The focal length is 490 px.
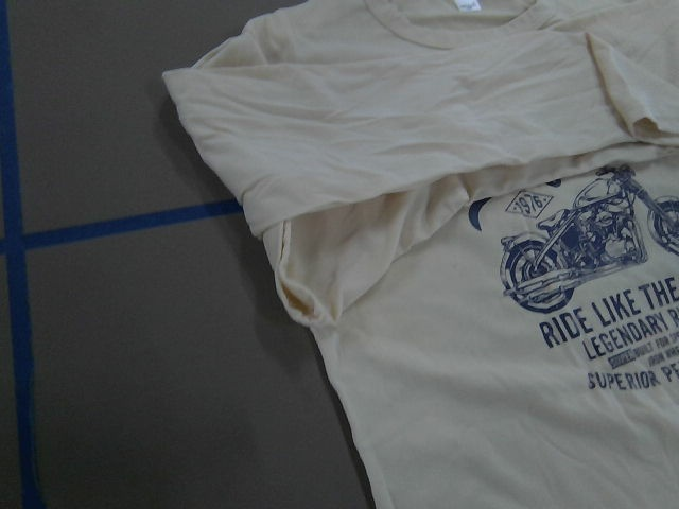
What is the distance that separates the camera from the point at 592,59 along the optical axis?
40.7 cm

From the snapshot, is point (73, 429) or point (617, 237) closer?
point (73, 429)

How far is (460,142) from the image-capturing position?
344 millimetres

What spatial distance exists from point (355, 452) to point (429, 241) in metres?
0.137

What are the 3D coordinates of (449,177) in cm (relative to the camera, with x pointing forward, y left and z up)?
(32.9, -7.3, 5.3)

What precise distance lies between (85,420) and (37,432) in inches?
0.90

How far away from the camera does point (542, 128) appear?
361 mm

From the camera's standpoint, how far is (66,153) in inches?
12.15

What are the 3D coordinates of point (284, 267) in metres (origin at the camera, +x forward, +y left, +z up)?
(0.280, 0.031, -0.006)

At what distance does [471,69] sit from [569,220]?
0.140 metres

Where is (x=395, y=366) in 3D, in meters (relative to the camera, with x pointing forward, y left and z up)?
(0.286, -0.032, -0.063)

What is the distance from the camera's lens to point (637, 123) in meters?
0.367

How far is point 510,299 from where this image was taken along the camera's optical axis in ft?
1.018

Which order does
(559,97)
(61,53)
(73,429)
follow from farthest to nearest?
1. (559,97)
2. (61,53)
3. (73,429)

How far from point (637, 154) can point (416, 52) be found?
18.1 centimetres

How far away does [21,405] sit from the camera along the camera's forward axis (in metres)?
0.252

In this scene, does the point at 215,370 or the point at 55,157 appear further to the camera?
the point at 55,157

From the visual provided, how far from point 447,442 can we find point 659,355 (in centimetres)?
15.3

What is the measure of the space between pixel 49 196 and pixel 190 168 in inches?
3.31

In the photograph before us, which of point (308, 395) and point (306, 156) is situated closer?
point (308, 395)

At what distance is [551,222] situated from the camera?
1.104 ft

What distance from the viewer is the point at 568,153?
1.136ft

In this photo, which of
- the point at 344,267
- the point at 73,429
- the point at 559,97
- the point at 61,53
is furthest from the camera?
the point at 559,97
